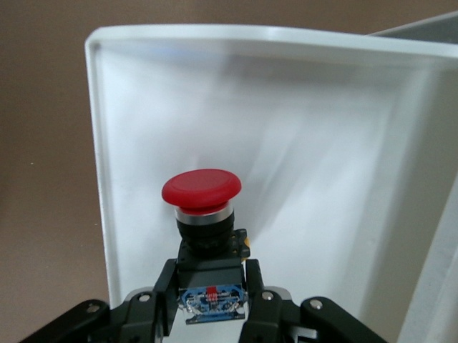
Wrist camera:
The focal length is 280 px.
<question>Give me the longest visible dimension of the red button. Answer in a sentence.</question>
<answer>The length of the red button is about 0.036 m.</answer>
